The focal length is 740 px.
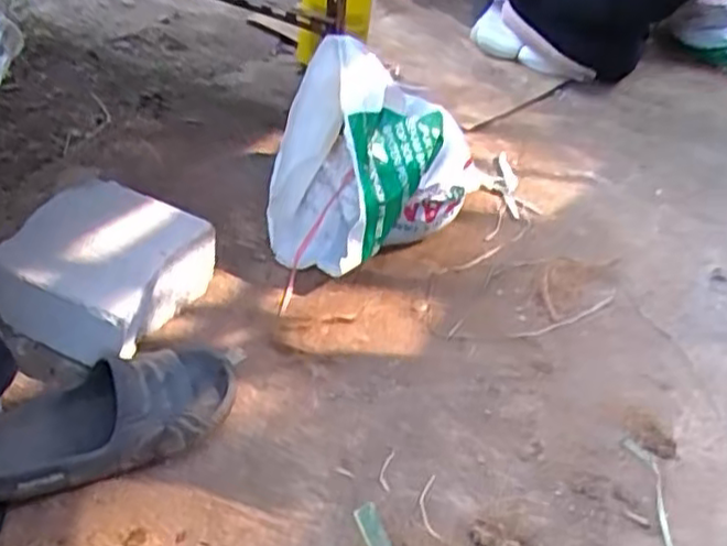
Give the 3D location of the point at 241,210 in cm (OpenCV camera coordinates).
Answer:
(-17.4, -8.9, 106.4)

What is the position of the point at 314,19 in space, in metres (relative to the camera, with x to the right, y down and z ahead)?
(-0.082, -0.422, 1.235)

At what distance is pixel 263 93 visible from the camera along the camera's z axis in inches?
51.86

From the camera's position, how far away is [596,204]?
1193mm

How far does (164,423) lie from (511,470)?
36.8 centimetres

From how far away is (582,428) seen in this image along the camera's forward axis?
0.85 meters

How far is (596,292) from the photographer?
103.4 cm

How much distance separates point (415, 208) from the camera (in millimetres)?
997

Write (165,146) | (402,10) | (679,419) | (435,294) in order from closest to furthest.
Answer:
(679,419)
(435,294)
(165,146)
(402,10)

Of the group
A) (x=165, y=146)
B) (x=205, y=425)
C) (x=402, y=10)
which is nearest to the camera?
(x=205, y=425)

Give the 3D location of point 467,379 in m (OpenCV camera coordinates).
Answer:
(0.126, 0.128, 0.897)

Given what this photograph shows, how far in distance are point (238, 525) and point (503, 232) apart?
619 millimetres

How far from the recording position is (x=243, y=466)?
76.5 centimetres

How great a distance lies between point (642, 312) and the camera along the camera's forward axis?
1.02 metres

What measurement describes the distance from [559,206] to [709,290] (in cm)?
25.6

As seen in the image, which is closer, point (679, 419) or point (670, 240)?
point (679, 419)

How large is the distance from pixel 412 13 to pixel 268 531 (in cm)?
145.0

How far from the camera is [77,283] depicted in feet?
2.59

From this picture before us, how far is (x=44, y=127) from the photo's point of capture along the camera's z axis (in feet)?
3.91

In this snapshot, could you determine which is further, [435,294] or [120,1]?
[120,1]

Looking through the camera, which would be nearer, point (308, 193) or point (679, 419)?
point (679, 419)

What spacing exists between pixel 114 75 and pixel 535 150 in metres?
0.78

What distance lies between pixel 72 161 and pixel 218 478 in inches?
23.58
